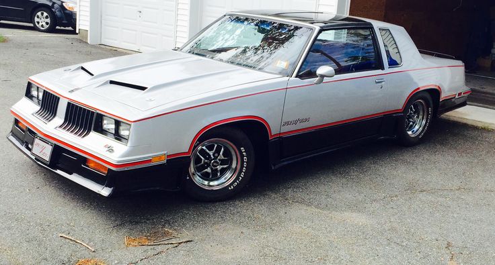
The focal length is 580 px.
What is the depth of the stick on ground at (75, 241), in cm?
409.0
